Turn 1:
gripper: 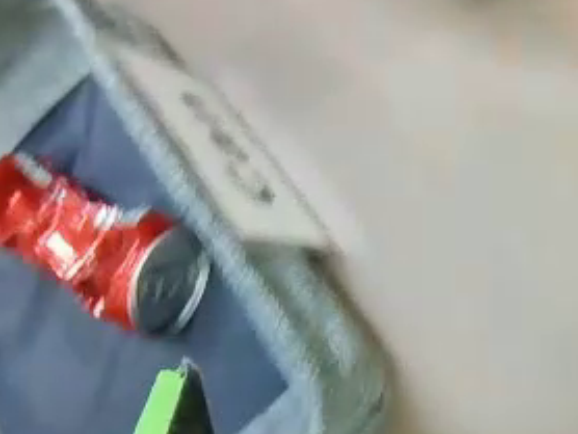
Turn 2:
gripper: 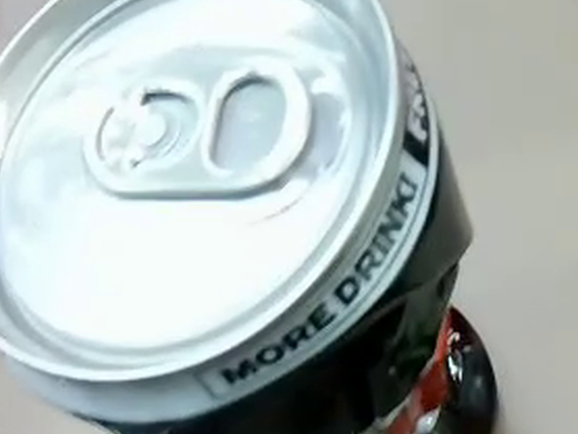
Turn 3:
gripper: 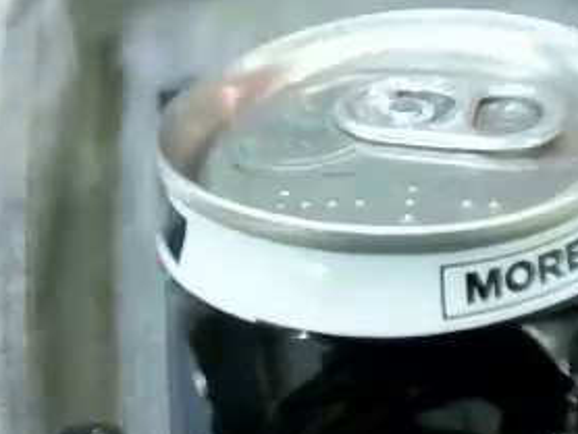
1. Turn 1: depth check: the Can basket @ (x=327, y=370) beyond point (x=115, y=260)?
No
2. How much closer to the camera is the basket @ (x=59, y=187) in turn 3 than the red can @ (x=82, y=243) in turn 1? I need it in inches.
2.0 inches
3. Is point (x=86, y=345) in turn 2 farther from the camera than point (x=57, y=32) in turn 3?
No
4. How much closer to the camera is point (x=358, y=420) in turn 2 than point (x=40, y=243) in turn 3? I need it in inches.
7.0 inches
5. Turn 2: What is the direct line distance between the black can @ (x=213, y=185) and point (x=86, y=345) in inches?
Roughly 0.8 inches
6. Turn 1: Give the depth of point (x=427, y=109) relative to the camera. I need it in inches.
Roughly 13.5 inches
